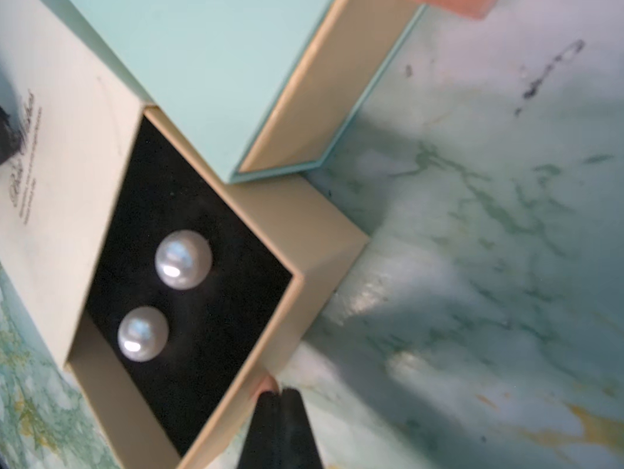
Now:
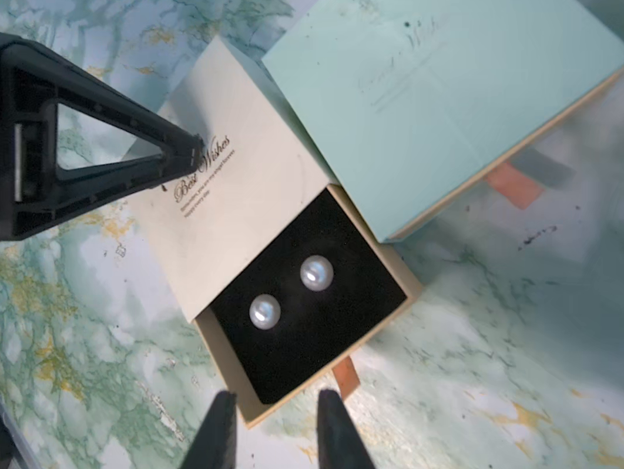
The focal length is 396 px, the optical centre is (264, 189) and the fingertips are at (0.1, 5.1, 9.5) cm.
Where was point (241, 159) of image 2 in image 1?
[49, 116]
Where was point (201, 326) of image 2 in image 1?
[76, 369]
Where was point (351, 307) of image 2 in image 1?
[248, 300]
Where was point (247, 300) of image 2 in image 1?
[117, 322]
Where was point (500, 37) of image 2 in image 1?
out of view
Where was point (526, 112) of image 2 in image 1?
out of view
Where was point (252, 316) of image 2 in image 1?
[122, 346]
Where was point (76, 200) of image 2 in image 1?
out of view
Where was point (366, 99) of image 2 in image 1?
out of view
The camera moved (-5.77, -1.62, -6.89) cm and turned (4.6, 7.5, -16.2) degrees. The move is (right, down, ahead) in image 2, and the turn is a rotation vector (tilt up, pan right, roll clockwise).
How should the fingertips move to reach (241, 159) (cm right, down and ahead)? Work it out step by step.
Match in image 1: (49, 116)
Lens distortion: small
Without the rotation = (49, 116) rotated by (-4.6, -7.5, 16.2) degrees = (9, 76)
Disparity in x = 9 - 241 = -232 px
Pixels from centre = 9 - 264 = -255 px
Depth = (focal length × move right - pixels from centre × move ahead) / disparity = (396 × (-5.77) - (-255) × (-6.89)) / (-232) = (-2284.92 - 1756.95) / (-232) = -4041.87 / (-232) = 17.4 cm
Right of the camera = (x - centre x) × depth / focal length = (241 - 264) × 17.4 / 396 = -1.0 cm
Down from the camera = (y - centre y) × depth / focal length = (159 - 189) × 17.4 / 396 = -1.3 cm
From the fingertips = (right, down, depth) - fingertips = (-1.0, -1.3, 17.4) - (0.1, 5.1, 9.5) = (-1.1, -6.4, 7.9) cm
Is that point where the fingertips would close? no
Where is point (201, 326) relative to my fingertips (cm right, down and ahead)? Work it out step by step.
Match in image 1: (76, 369)
Lens distortion: small
Without the rotation = (76, 369) rotated by (-4.6, -7.5, 16.2) degrees = (-55, 350)
Disparity in x = -55 - 201 = -256 px
Pixels from centre = -55 - 264 = -319 px
Depth = (focal length × move right - pixels from centre × move ahead) / disparity = (396 × (-5.77) - (-319) × (-6.89)) / (-256) = (-2284.92 - 2197.91) / (-256) = -4482.83 / (-256) = 17.5 cm
Right of the camera ≈ -2.8 cm
Down from the camera ≈ 5.7 cm
From the fingertips = (right, down, depth) - fingertips = (-2.8, 5.7, 17.5) - (0.1, 5.1, 9.5) = (-2.9, 0.6, 8.0) cm
Is that point where the fingertips would close? no
